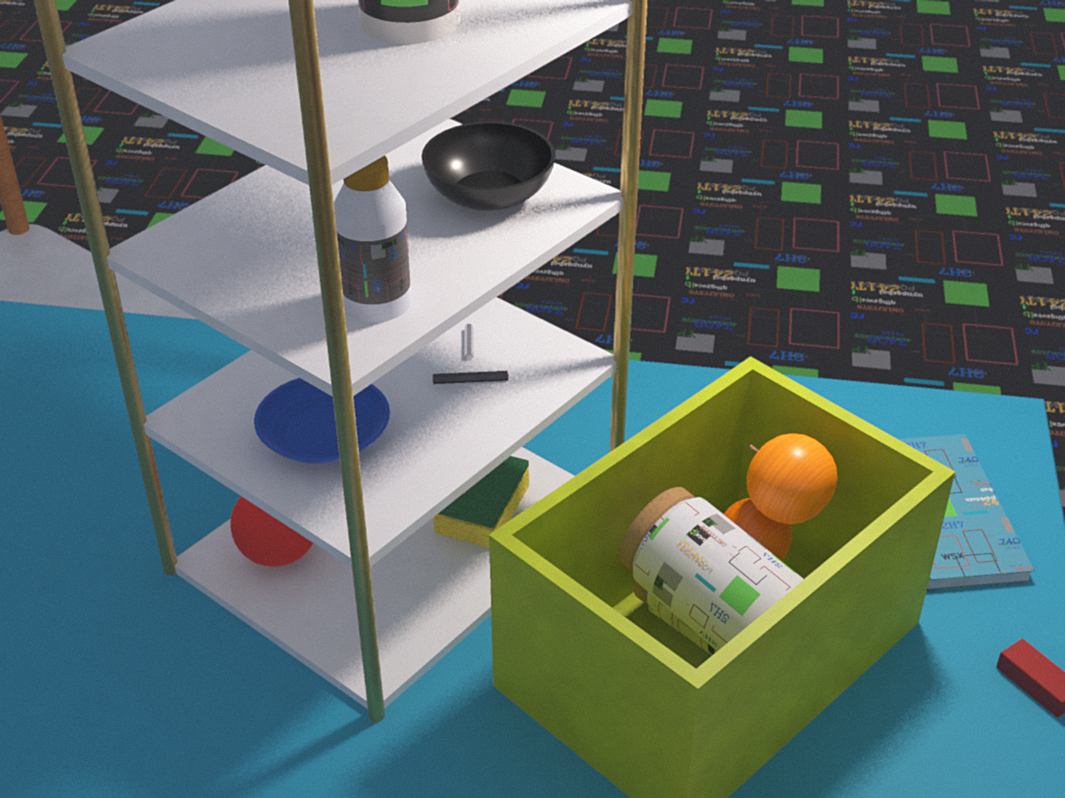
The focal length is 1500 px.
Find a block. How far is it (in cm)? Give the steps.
Position in the image: (1035, 675)
Edges: (1025, 691), (1050, 660)
Size in pixels = √((1050 − 1025)² + (691 − 660)²) = 40 px
True size ≈ 3.2 cm
Depth = focal length × true size / size in pixels = 1500 × 3.2 / 40 = 120.0 cm
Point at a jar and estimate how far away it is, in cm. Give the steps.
Position in the image: (703, 566)
Edges: (641, 512), (760, 615)
Size in pixels = √((760 − 641)² + (615 − 512)²) = 157 px
True size ≈ 12.0 cm
Depth = focal length × true size / size in pixels = 1500 × 12.0 / 157 = 114.6 cm
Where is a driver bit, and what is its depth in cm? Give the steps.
Position in the image: (470, 377)
Edges: (433, 378), (508, 375)
Size in pixels = √((508 − 433)² + (378 − 375)²) = 75 px
True size ≈ 6.1 cm
Depth = focal length × true size / size in pixels = 1500 × 6.1 / 75 = 122.0 cm
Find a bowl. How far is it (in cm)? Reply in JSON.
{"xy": [311, 421], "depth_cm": 118.2}
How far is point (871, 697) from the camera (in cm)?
118.9
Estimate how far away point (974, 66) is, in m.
3.378
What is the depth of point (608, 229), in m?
2.867
